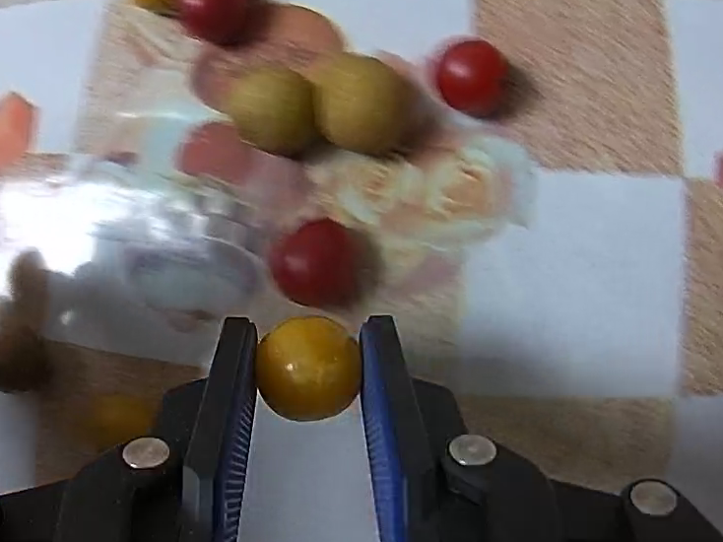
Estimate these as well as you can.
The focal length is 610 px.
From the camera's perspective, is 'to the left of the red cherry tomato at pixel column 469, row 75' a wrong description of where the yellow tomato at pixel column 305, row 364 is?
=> no
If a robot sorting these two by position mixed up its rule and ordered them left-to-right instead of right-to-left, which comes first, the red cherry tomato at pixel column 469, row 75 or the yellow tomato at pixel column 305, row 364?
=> the yellow tomato
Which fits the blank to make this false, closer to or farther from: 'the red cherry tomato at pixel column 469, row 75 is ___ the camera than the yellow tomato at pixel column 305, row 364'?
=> closer to
